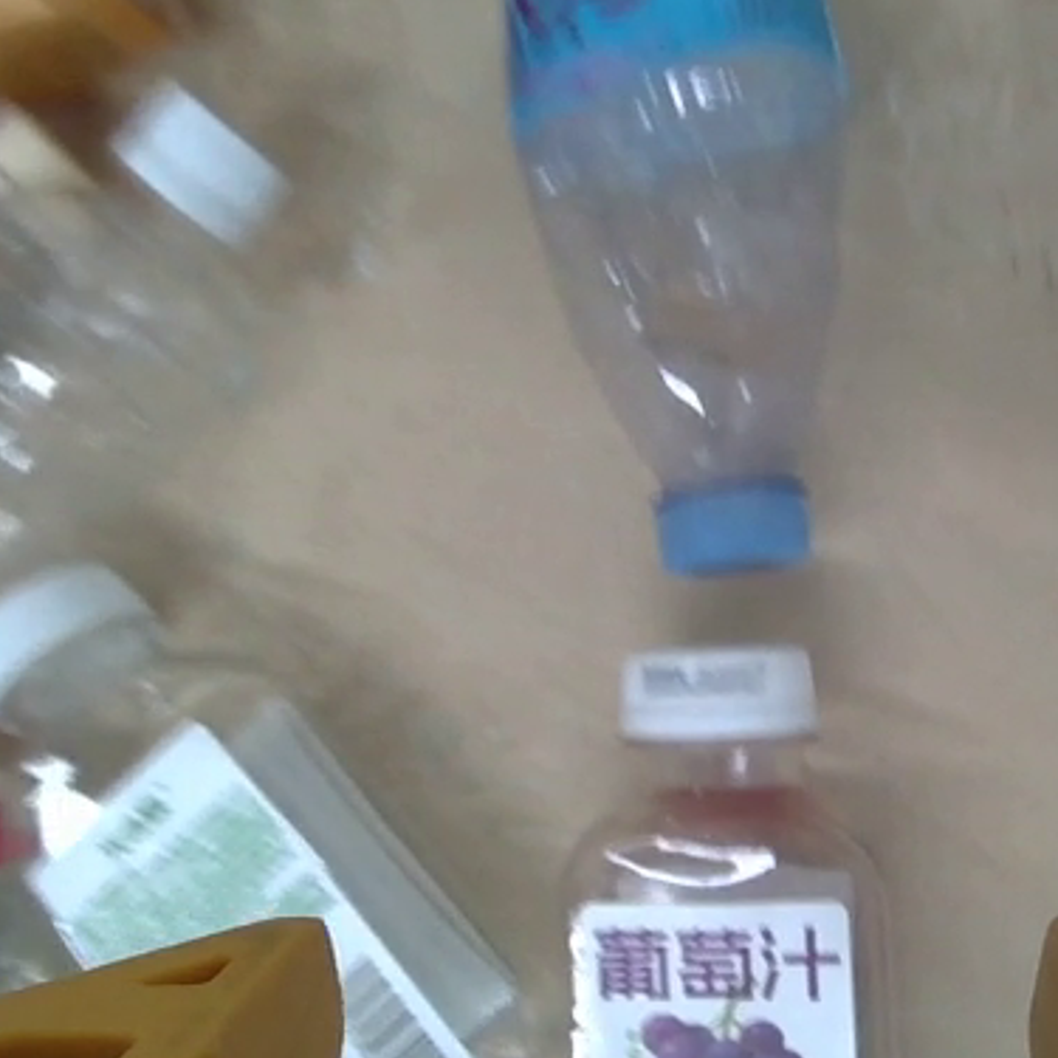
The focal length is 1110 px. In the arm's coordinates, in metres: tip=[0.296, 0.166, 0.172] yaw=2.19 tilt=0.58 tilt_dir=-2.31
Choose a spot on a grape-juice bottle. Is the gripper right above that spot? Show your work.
Grape-juice bottle: at (720, 1002)
Where the gripper would land: (776, 799)
Gap right in the picture ≈ -0.009 m
Gap up in the picture ≈ -0.037 m
Picture right, in the arm's axes = (cos(yaw), sin(yaw)) = (cos(2.19), sin(2.19)) = (-0.580, 0.814)
Picture up, in the arm's axes = (-sin(yaw), cos(yaw)) = (-0.814, -0.580)
Move = gap right × picture right + gap up × picture up = -0.009 × (-0.580, 0.814) + (-0.037) × (-0.814, -0.580) = (0.035, 0.014) m
Goal = tip + move = (0.296, 0.166) + (0.035, 0.014) = (0.331, 0.180) m
Distance to move = √(0.035² + 0.014²) = 0.038 m
Lined up (within 0.02 m)? 0.038 ≥ 0.02, so no
